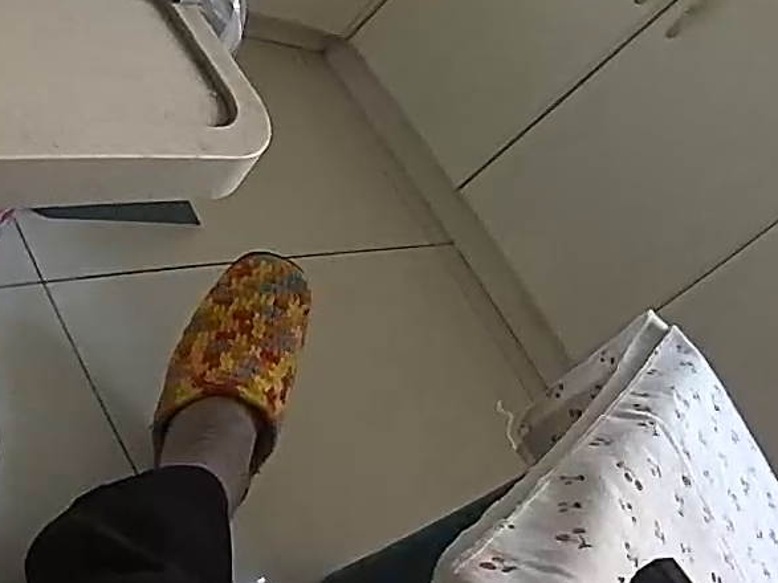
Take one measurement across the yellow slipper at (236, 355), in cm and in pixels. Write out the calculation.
Real size ≈ 11.1 cm
Edges: (179, 340), (294, 372)
Apparent size = sqrt((294 - 179)^2 + (372 - 340)^2) = 119 px
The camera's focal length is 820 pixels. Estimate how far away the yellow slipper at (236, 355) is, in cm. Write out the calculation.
Depth = focal length * real size / apparent size = 820 * 11.1 / 119 = 76.5 cm
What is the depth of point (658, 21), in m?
1.133
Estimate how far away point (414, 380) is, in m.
1.134
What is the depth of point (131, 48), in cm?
16.3
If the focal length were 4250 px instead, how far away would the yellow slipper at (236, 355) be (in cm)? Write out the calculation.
Depth = focal length * real size / apparent size = 4250 * 11.1 / 119 = 396.4 cm
